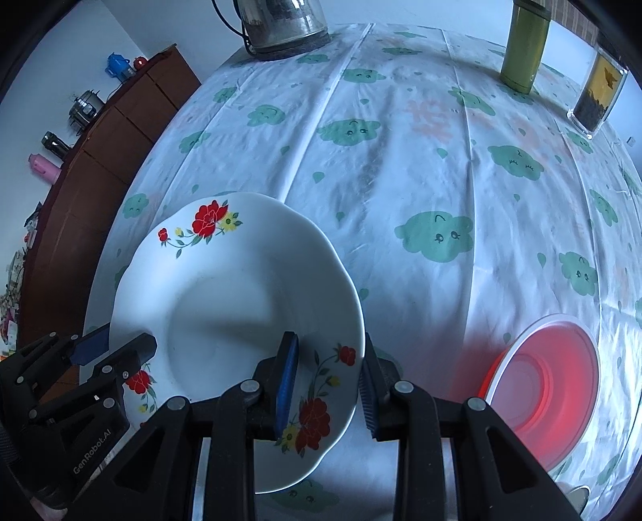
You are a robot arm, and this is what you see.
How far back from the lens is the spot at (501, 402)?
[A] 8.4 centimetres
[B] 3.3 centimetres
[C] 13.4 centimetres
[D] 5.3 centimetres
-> C
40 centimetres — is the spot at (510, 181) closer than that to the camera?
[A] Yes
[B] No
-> A
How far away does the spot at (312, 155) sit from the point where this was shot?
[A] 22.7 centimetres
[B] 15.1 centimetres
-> A
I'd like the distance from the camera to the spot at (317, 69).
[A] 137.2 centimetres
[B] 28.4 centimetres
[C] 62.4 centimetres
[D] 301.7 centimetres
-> B
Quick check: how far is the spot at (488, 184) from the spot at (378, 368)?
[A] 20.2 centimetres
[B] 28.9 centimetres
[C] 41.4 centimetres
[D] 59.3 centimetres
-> A
